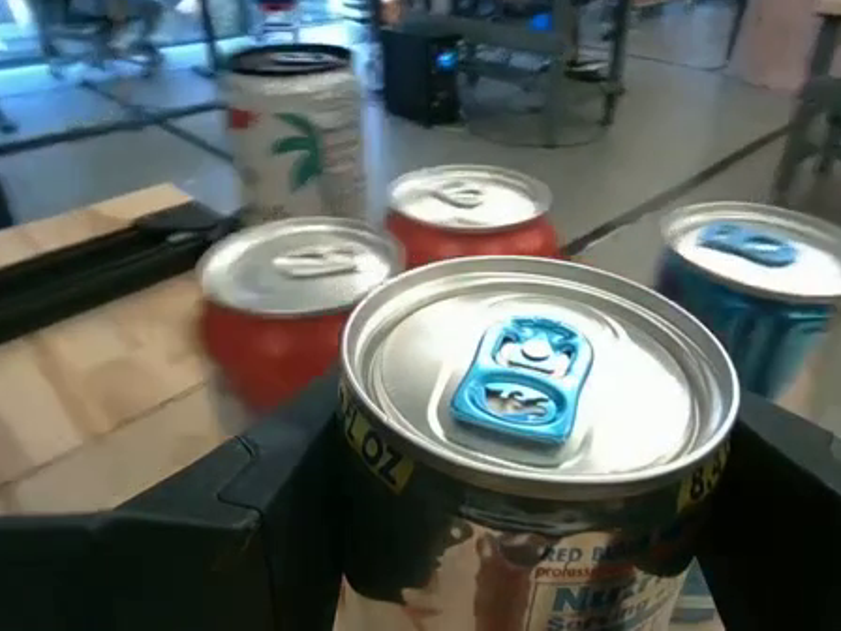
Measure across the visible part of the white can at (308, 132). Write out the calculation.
Actual size ≈ 4.9 cm
Edges: (232, 137), (359, 129)
Apparent size = √((359 − 232)² + (137 − 129)²) = 127 px
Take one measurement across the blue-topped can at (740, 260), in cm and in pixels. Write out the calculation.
Actual size ≈ 5.3 cm
Edges: (676, 208), (826, 332)
Apparent size = √((826 − 676)² + (332 − 208)²) = 195 px
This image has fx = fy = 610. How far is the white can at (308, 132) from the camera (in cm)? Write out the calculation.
Depth = focal length × actual size ÷ apparent size = 610 × 4.9 ÷ 127 = 23.5 cm
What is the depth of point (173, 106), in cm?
357.9
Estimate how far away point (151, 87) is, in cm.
390.8
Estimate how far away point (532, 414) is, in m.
0.070
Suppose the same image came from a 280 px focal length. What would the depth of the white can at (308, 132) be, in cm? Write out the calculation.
Depth = focal length × actual size ÷ apparent size = 280 × 4.9 ÷ 127 = 10.8 cm
